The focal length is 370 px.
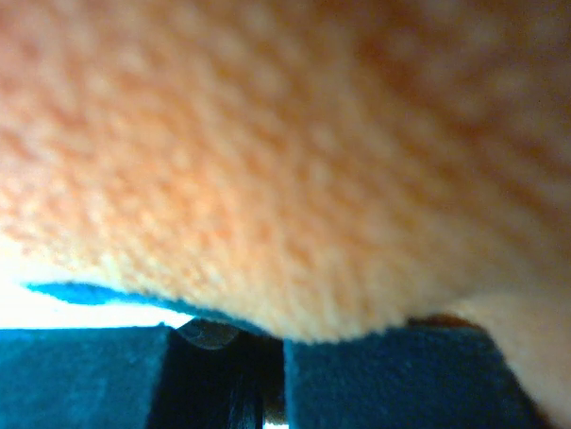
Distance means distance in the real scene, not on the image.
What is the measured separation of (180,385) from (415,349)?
21 mm

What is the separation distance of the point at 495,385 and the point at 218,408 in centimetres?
3.4

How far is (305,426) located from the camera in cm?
2.9

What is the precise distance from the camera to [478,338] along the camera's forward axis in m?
0.03

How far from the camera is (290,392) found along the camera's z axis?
3.1cm

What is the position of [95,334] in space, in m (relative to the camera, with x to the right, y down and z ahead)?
(-0.018, 0.011, 0.034)

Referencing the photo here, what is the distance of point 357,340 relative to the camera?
34mm

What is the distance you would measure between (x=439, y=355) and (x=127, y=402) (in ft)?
0.09

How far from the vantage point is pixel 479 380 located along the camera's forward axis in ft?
0.10

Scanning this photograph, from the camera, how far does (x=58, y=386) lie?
0.103 ft

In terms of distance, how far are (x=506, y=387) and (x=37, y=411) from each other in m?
0.04

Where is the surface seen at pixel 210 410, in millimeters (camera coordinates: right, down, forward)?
(-9, 24, 45)

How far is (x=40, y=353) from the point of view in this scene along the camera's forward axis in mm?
33

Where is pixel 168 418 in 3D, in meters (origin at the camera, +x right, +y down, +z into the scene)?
(-0.010, 0.017, 0.030)

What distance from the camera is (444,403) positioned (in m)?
0.03

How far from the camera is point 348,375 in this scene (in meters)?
0.03
